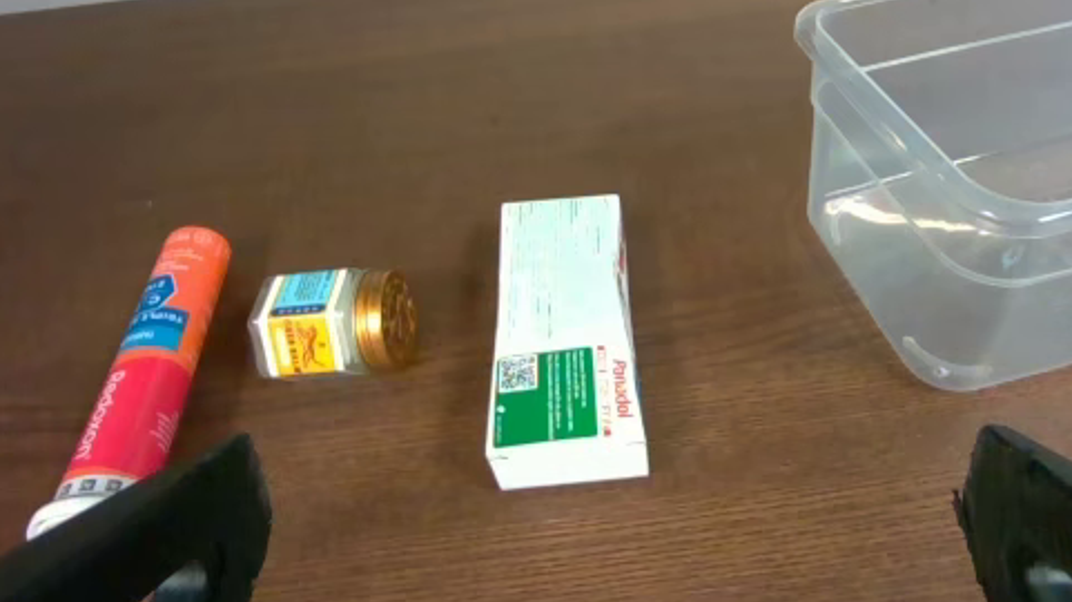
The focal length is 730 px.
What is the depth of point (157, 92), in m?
0.471
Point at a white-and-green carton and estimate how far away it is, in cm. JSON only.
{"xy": [567, 420], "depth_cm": 23.5}
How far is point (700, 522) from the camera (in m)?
0.236
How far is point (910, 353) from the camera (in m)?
0.266
